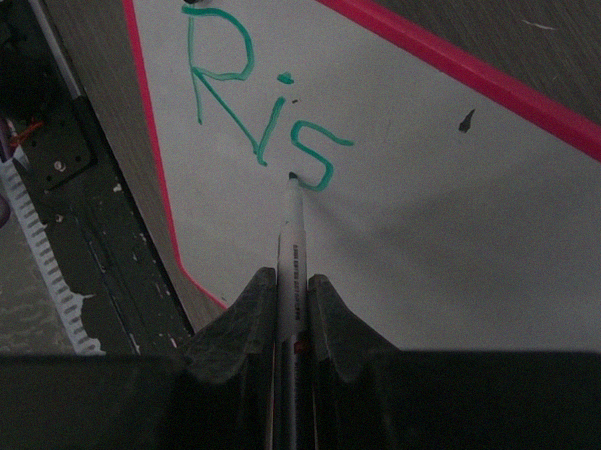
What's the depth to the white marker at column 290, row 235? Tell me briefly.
Estimated at 14.9 cm.
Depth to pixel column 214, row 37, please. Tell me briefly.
16.0 cm, roughly.
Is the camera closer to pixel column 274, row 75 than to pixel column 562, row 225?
no
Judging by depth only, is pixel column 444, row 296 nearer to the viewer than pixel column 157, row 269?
yes
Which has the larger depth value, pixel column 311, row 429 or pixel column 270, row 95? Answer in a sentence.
Pixel column 270, row 95 is further.
